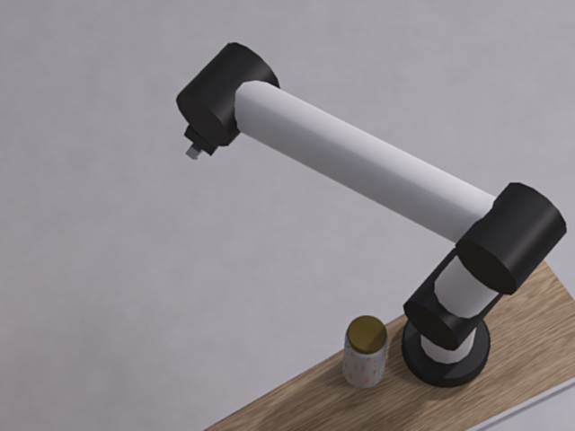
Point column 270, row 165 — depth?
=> 4.52 meters
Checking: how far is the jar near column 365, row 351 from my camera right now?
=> 3.33 meters
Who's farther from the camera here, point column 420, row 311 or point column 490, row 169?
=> point column 490, row 169
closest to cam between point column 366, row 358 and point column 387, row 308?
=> point column 366, row 358
